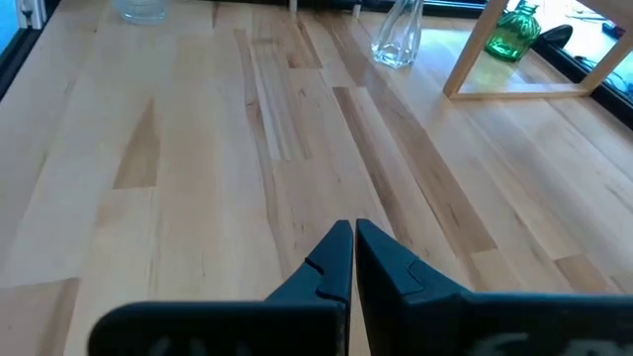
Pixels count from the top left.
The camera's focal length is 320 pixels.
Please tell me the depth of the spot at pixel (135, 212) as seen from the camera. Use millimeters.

Looking through the camera, the spot at pixel (135, 212) is about 237 mm away.

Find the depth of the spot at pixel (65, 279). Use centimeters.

In this image, the depth of the spot at pixel (65, 279) is roughly 19.9 cm.

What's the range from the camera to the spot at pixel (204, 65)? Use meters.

The spot at pixel (204, 65) has a depth from the camera of 0.371 m.

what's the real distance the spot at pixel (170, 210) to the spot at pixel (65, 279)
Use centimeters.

The real-world distance between the spot at pixel (170, 210) and the spot at pixel (65, 279) is approximately 7.5 cm.

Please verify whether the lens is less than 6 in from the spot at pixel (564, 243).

No.

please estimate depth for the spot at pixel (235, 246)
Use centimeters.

The depth of the spot at pixel (235, 246) is 23.2 cm.

